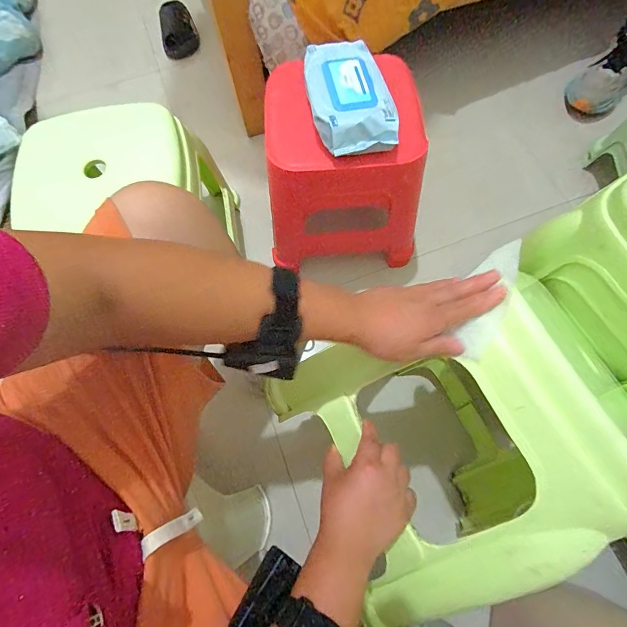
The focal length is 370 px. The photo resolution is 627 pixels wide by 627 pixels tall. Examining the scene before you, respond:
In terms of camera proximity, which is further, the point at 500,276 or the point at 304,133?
the point at 304,133

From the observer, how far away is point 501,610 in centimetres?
64.0

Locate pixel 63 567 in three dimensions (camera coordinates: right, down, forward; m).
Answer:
(-0.190, 0.192, 0.289)

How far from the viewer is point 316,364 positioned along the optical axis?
46.2 cm

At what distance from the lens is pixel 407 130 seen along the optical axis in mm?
575

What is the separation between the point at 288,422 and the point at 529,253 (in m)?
0.51

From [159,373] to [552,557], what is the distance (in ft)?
1.40

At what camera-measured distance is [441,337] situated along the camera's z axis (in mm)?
359

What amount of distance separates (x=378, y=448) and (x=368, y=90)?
1.593 ft

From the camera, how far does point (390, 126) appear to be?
51.4 cm

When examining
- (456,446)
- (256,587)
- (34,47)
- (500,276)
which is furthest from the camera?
(34,47)

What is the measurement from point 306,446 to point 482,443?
12.38 inches

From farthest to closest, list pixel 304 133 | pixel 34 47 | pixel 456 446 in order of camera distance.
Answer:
pixel 34 47 > pixel 456 446 > pixel 304 133

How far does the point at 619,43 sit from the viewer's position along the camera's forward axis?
940 mm

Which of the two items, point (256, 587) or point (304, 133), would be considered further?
point (304, 133)

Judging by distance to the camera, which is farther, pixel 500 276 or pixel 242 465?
pixel 242 465

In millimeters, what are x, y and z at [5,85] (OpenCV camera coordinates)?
(-843, -624, 1005)

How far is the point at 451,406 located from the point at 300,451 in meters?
0.29

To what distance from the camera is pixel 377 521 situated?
1.124 feet

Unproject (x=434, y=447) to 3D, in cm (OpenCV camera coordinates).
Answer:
(22.4, 24.8, 70.2)

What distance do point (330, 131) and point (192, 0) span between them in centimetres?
100.0

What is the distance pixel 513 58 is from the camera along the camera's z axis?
3.505 ft

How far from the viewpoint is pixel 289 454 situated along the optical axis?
723 millimetres
